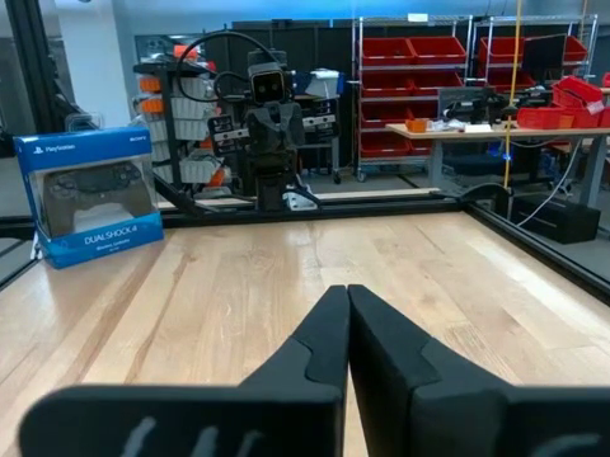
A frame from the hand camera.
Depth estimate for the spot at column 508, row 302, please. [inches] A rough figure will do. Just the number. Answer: 18
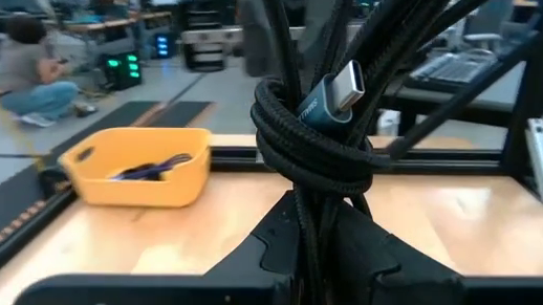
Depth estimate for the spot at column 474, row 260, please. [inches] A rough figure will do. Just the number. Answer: 16
